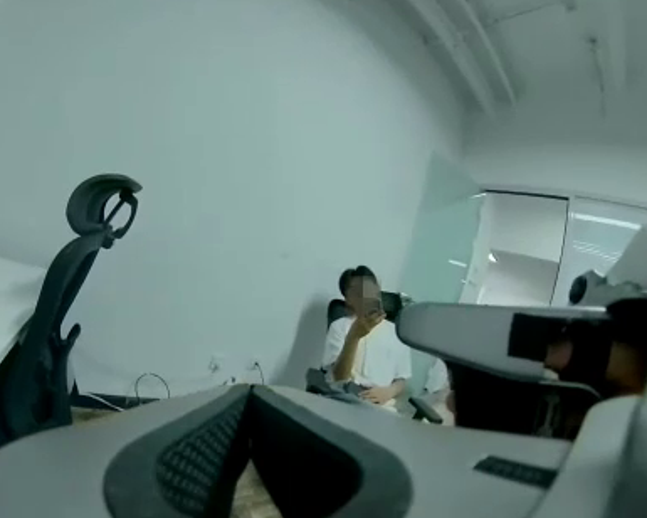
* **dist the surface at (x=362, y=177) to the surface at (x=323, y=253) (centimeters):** 60
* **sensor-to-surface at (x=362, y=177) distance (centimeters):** 176
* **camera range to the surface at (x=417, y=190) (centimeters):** 224
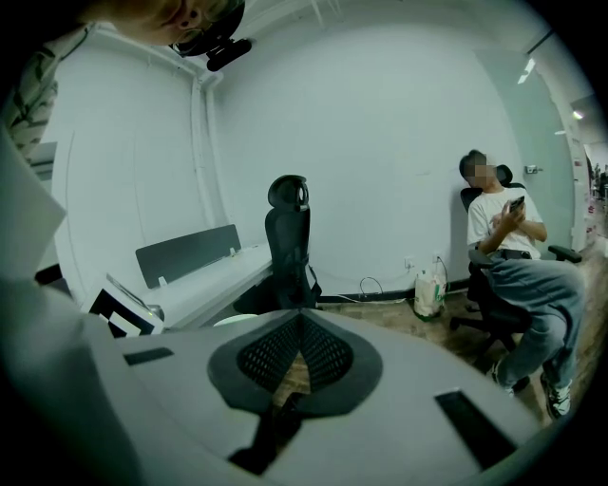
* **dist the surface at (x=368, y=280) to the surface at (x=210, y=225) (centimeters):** 145
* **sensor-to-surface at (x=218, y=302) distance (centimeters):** 43
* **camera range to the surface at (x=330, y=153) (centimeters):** 104
